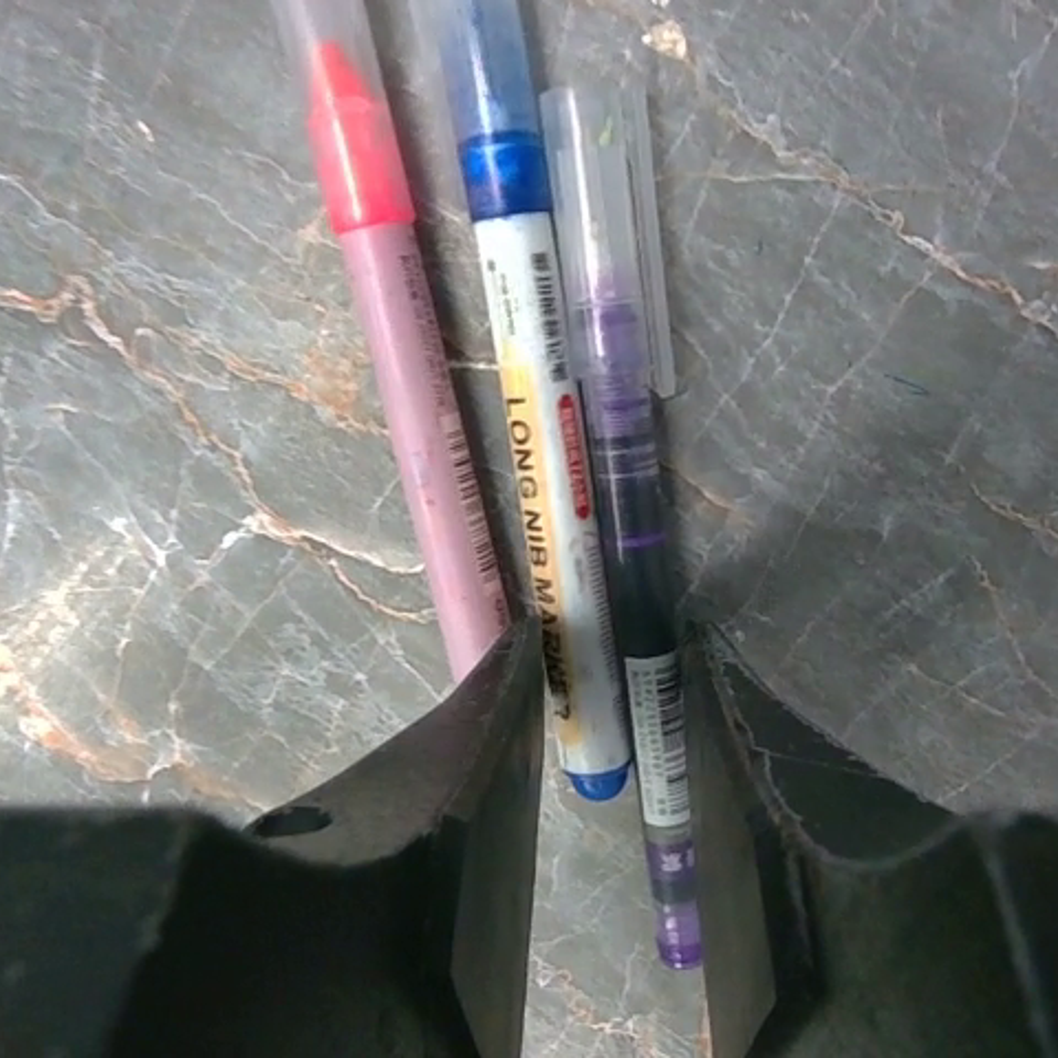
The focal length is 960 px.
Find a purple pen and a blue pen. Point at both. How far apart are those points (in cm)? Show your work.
Purple pen: pixel (594, 122), depth ≈ 13.0 cm
Blue pen: pixel (510, 225), depth ≈ 13.4 cm
Difference in the image plane ≈ 1.8 cm
Depth difference = 13.4 − 13.0 = 0.4 cm
Total distance = √(difference in the image plane² + depth difference²) = √(1.8² + 0.4²) = 1.8 cm
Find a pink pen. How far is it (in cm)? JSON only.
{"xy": [433, 428], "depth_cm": 14.4}
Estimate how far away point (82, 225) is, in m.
0.153
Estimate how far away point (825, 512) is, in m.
0.148
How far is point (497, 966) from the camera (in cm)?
8.8
